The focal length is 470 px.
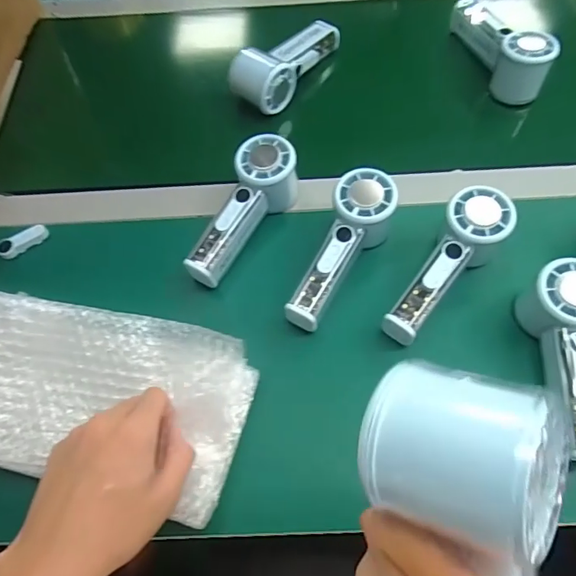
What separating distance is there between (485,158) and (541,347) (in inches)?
11.18

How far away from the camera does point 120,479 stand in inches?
11.61

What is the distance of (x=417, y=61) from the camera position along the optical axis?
1.960ft

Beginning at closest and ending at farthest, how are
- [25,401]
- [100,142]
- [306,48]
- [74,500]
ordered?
[74,500] → [25,401] → [306,48] → [100,142]

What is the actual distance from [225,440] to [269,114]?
367 millimetres

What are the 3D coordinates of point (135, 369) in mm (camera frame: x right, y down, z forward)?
(-121, 64, 375)

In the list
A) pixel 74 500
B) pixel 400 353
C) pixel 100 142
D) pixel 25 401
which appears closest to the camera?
pixel 74 500

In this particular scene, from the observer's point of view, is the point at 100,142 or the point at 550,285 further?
the point at 100,142

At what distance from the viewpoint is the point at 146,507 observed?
300mm

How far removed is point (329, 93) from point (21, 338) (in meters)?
0.45

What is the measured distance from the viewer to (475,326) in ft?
1.41

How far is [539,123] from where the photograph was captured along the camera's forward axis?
89.9 centimetres

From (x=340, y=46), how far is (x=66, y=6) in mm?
389

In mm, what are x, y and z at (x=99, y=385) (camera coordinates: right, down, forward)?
(-148, 76, 369)

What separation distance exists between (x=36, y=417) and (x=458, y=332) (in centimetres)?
35.9

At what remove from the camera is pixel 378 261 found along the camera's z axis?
454mm

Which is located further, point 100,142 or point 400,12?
point 100,142

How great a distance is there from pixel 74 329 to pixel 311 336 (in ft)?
0.66

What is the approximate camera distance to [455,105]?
0.59 m

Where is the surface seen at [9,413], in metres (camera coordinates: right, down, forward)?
(-0.212, 0.095, 0.359)

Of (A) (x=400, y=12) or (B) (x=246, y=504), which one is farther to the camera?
(A) (x=400, y=12)

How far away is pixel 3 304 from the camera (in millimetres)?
362

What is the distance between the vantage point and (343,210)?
1.392 ft
